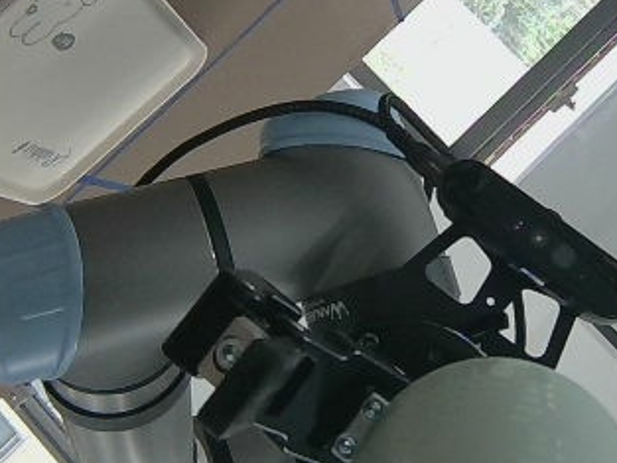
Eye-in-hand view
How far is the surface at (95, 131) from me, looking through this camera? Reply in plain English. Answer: Estimated at 89.6 centimeters.
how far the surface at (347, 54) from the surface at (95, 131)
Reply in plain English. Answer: ~48.3 centimeters
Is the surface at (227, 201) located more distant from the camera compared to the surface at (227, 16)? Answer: No
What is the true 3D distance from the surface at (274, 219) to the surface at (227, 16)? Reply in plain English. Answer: It's about 49.5 centimeters.
